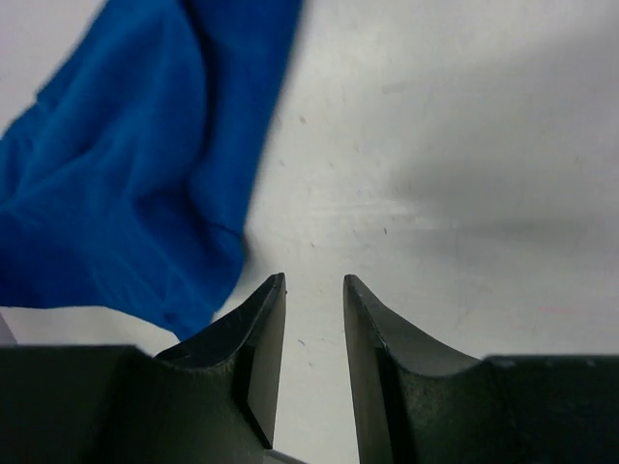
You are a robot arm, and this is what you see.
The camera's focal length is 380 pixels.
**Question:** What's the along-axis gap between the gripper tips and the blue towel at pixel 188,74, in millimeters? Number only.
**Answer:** 95

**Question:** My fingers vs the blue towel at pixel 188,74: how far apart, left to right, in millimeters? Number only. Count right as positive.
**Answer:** -61

